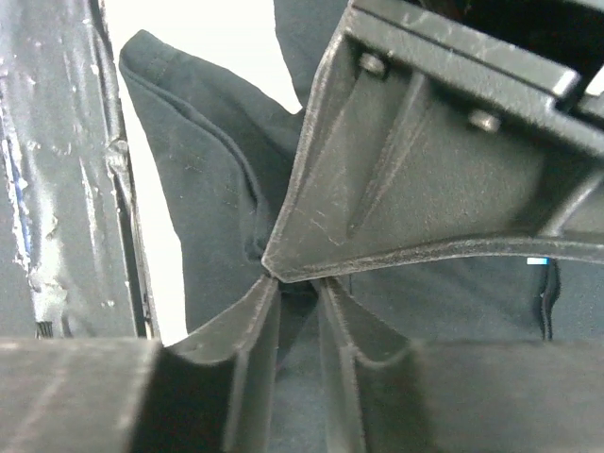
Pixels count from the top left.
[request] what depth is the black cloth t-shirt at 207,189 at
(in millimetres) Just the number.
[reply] 202
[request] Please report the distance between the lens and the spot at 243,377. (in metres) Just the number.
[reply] 0.065
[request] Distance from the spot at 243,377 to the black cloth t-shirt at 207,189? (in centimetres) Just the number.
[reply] 15.1
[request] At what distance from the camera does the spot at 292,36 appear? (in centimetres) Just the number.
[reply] 19.6
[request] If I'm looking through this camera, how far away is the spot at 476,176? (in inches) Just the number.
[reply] 3.3
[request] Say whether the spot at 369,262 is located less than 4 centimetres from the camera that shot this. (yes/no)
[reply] No.
